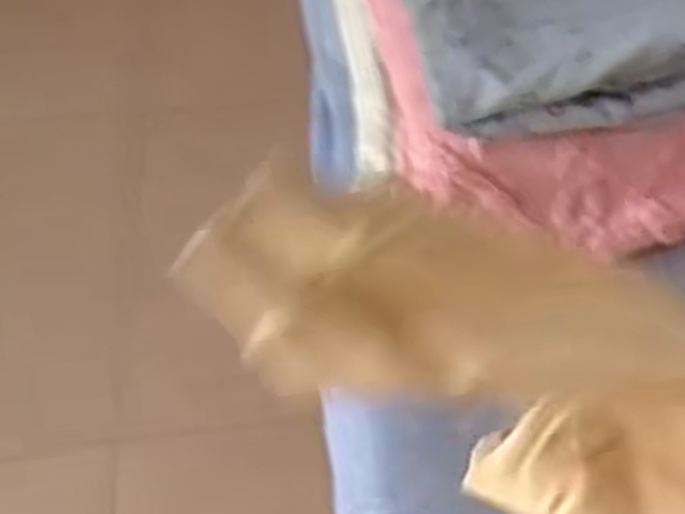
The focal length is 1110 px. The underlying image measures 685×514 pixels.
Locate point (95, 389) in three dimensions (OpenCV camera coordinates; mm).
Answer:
(-417, 227, 1912)

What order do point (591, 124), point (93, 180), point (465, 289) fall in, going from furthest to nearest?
point (93, 180), point (591, 124), point (465, 289)

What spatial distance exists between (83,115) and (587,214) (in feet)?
4.986

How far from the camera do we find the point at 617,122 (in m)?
0.673

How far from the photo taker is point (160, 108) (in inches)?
81.27

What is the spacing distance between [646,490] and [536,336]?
0.091 meters

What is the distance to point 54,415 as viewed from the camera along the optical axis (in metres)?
1.876

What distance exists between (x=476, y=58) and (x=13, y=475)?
4.295 ft

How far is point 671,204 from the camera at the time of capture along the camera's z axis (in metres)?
0.683

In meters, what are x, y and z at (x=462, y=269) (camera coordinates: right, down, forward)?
(0.050, 0.005, 0.464)

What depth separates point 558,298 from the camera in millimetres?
465

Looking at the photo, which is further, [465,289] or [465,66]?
[465,66]

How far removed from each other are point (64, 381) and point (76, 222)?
0.289 m

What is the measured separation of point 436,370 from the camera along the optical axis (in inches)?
18.61

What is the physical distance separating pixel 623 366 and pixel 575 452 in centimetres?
5.5

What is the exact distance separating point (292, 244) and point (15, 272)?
158.8 centimetres

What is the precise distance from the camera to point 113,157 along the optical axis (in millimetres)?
2040

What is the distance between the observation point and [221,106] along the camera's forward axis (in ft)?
6.672

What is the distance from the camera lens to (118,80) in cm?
208.9

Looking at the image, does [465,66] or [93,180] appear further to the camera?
[93,180]

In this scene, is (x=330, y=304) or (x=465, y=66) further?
(x=465, y=66)

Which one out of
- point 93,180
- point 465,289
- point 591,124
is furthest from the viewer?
point 93,180

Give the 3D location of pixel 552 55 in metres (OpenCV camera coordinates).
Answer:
(0.124, -0.118, 0.657)
